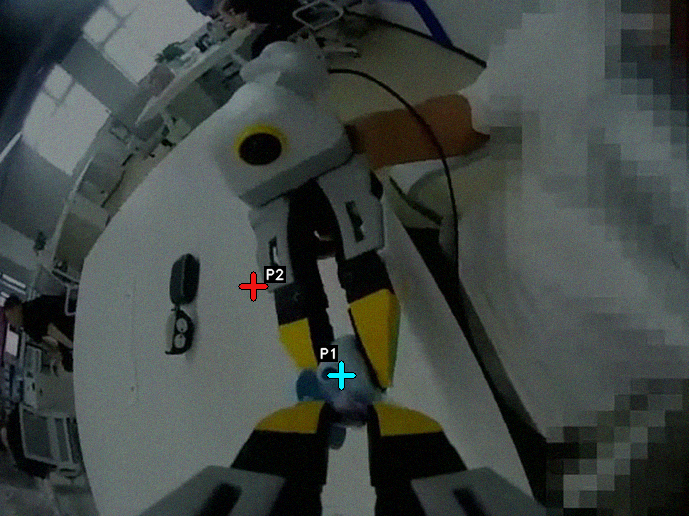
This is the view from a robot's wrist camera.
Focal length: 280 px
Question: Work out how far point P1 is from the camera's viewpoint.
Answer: 12.0 centimetres

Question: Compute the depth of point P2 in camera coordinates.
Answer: 37.4 centimetres

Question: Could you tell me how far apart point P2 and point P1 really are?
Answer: 28.4 centimetres

